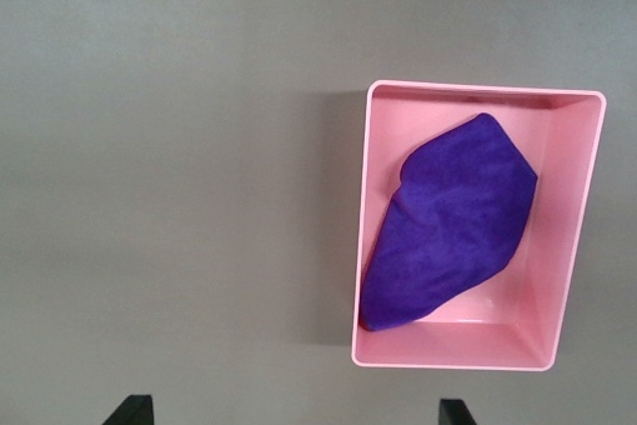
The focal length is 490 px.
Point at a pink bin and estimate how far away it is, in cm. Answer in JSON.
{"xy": [502, 324], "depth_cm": 66.2}
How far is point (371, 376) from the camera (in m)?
0.686
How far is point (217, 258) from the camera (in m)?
0.630
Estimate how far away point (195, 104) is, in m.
0.573
